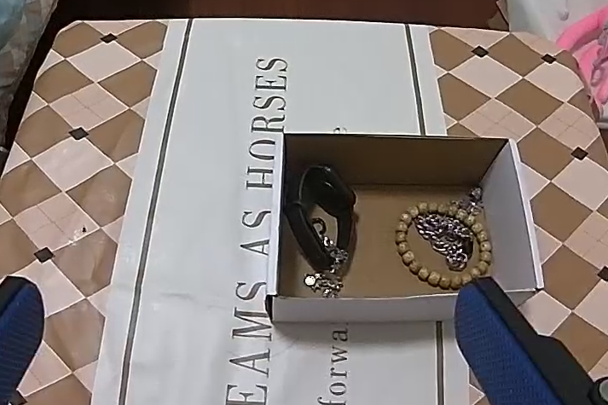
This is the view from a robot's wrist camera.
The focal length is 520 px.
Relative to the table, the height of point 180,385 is 0 millimetres.
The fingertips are 247 millimetres off the table.
